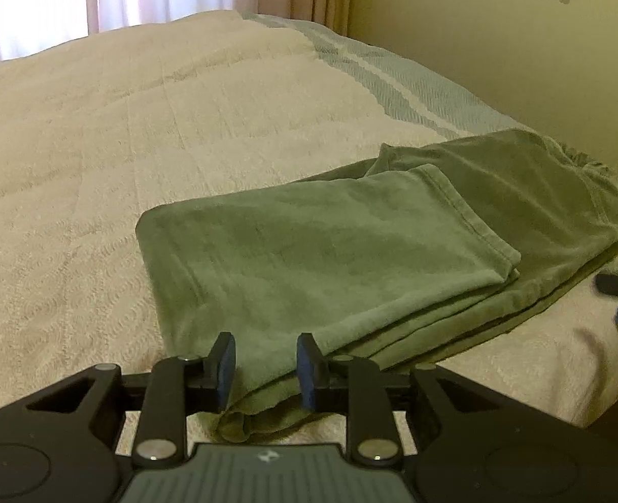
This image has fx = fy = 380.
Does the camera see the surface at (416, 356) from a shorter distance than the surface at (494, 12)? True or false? True
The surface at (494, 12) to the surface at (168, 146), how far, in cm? 141.1 cm
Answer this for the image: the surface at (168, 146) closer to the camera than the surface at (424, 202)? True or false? False
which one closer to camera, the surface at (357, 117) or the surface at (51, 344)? The surface at (51, 344)
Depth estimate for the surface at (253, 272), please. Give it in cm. 23.5 cm
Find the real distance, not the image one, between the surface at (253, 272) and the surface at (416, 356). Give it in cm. 11.6 cm
